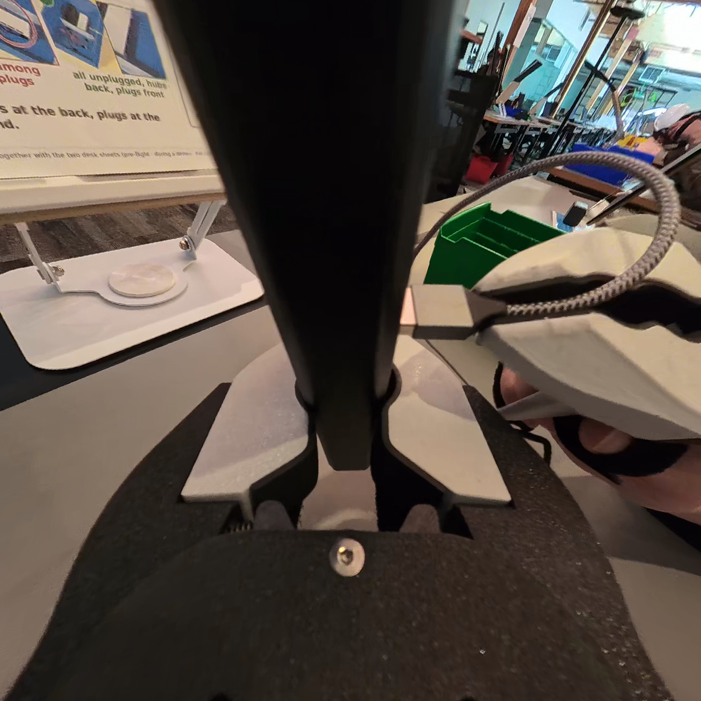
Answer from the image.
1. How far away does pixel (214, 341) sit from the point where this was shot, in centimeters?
Estimated at 29.8 cm.
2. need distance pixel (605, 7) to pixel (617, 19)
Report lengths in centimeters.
Estimated: 27.2 cm.
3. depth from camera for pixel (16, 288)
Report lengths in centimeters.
Approximately 28.9 cm.
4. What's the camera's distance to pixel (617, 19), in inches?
That's 166.2 in.
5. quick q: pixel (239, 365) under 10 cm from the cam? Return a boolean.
false
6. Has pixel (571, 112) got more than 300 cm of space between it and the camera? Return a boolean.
true
